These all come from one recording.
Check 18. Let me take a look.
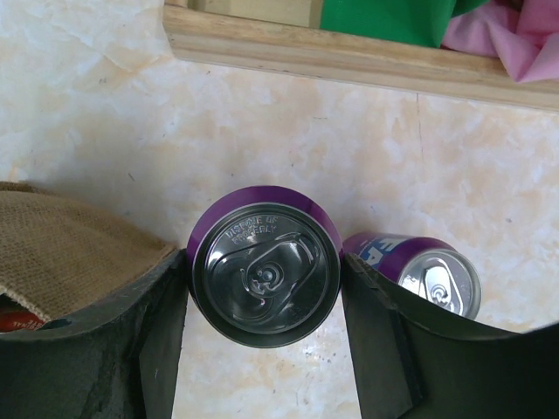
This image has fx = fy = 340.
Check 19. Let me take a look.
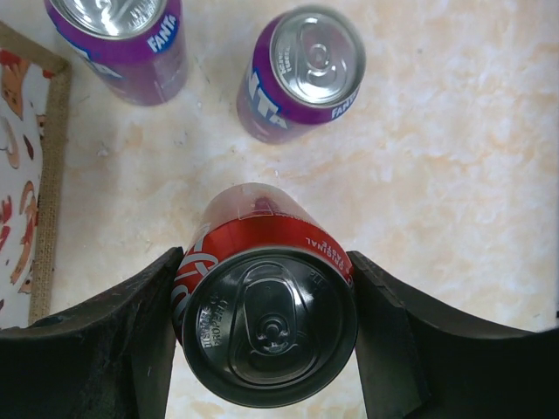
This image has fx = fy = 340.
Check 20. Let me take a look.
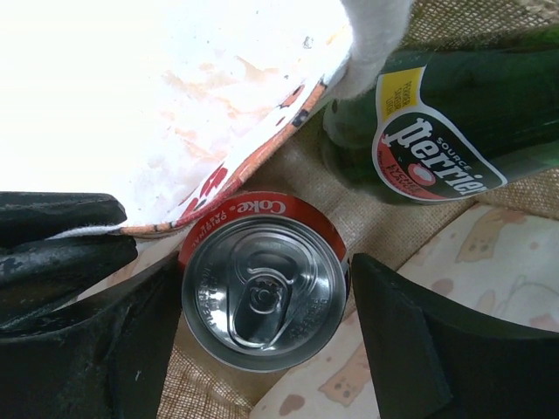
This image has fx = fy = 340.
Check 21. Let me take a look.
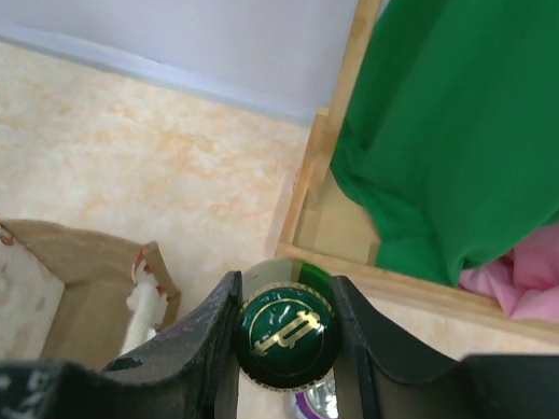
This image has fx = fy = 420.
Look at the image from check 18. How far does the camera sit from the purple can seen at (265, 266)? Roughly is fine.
5in
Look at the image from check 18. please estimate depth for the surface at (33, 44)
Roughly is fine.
11in
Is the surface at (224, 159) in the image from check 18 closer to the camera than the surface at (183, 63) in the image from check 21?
Yes
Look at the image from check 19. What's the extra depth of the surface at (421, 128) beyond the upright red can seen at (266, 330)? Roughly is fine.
9in
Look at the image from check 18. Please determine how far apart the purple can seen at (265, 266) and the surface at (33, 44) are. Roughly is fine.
12in
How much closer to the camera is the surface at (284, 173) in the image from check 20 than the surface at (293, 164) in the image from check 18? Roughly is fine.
3in
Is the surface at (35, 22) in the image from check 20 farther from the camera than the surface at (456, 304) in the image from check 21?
No
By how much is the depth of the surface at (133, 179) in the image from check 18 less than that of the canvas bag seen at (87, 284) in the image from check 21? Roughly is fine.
8in
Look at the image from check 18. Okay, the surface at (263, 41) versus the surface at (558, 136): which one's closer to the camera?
The surface at (263, 41)
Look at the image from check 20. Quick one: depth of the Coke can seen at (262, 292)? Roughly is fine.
5in
